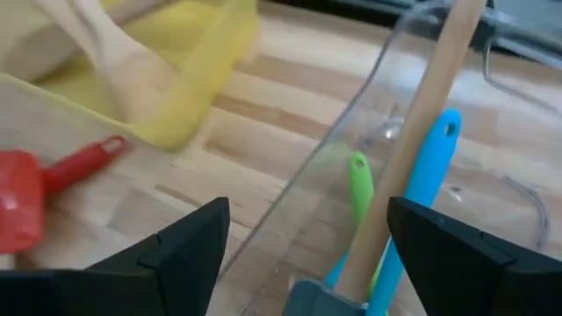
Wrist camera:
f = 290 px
Between the wooden utensil seen at <44, 51> and the wooden handle seen at <448, 64>, which sits farther from the robot's fingertips? -> wooden utensil
is the wooden handle seen at <448, 64> farther from the camera than the red spatula seen at <30, 183> or closer? one word please -> closer
Compared to the wooden utensil seen at <44, 51>, is the red spatula seen at <30, 183> down or up on screen? -> down
To reach the wooden handle seen at <448, 64>, which way would the red spatula seen at <30, 183> need to slide across the image, right or left? -> right
